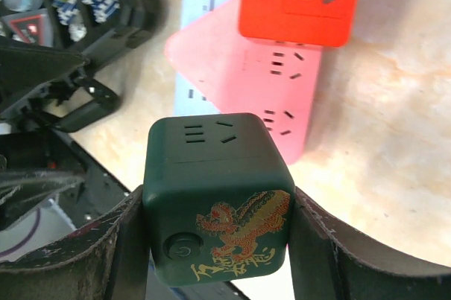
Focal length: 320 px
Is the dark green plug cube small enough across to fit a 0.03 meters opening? no
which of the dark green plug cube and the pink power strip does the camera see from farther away the pink power strip
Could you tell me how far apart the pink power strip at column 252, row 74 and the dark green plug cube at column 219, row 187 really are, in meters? 0.142 meters
